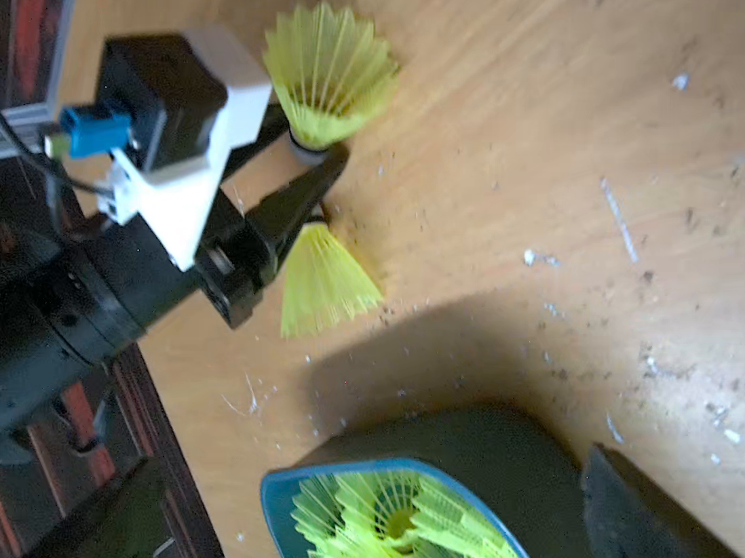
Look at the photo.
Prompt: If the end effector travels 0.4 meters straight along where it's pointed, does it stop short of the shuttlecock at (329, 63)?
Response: No.

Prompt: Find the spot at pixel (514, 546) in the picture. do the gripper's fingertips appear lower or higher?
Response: Higher.

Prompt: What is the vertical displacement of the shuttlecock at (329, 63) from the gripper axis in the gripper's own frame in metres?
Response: up 0.050

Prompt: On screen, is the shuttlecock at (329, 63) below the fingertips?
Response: No.

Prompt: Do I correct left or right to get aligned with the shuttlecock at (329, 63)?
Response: left

